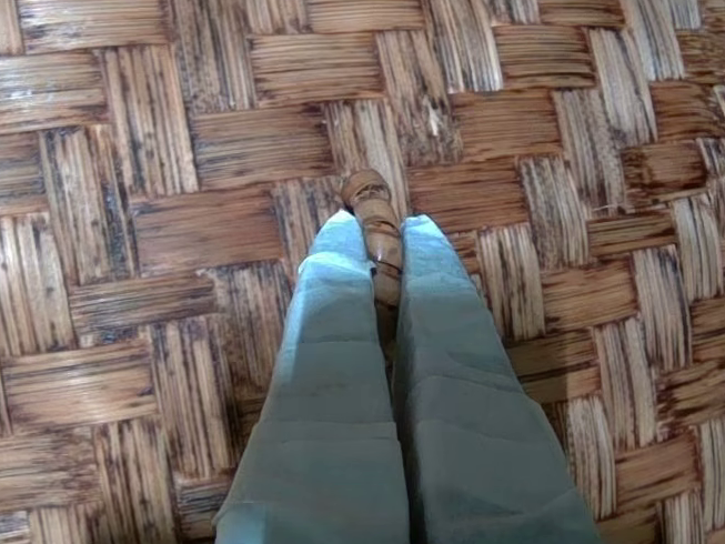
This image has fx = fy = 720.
(1) What is the distance between the camera and the surface at (660,165)?
Solution: 16.6 cm
(2) From this vantage point, how far off is the surface at (572,293)?
Solution: 16.0 cm
(3) Give me the range from the camera to the surface at (110,489).
Solution: 13.1 cm
(4) When you look at this picture and think about how far things are from the camera, which would you say is nearer, the surface at (106,200) or the surface at (636,294)?
Solution: the surface at (106,200)
(5) how far is the surface at (350,42) from the surface at (636,294) in real life
Solution: 8.3 cm
(6) If you measured straight from the surface at (572,293) to the surface at (660,165) with a ruler, what would you get?
Solution: 3.6 cm
(7) distance from camera to the surface at (350,42)?
Solution: 14.9 cm
(8) Find out if the surface at (390,211) is farther than 12 cm from the camera
Solution: yes
